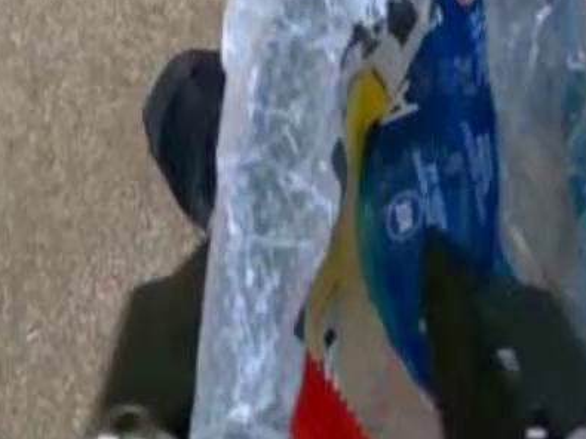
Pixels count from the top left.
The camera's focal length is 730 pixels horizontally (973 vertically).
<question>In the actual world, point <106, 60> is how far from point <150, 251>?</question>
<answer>~3.1 inches</answer>
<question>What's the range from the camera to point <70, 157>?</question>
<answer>~14.1 inches</answer>
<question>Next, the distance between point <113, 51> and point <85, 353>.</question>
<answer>~4.6 inches</answer>
